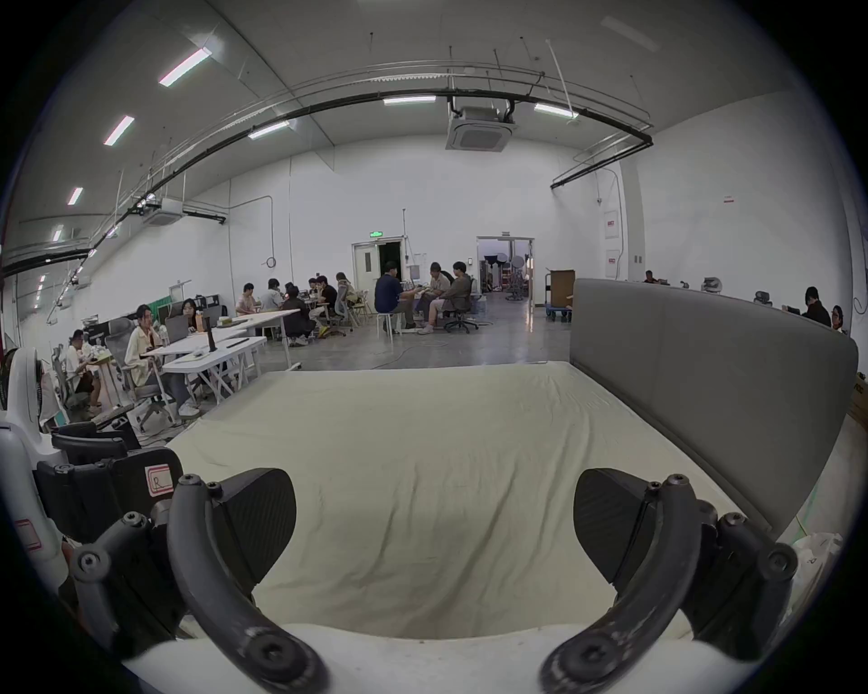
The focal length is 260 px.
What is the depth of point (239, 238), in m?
6.237
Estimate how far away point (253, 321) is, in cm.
213.4
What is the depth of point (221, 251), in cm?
627.5
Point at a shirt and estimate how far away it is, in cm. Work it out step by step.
Location: (387, 290)
Endpoints: (387, 312), (389, 273)
Size in pixels = sqrt((389 - 387)**2 + (312 - 273)**2) = 39 px
True size ~ 62.9 cm
Depth = focal length * true size / size in pixels = 260 * 62.9 / 39 = 419.3 cm
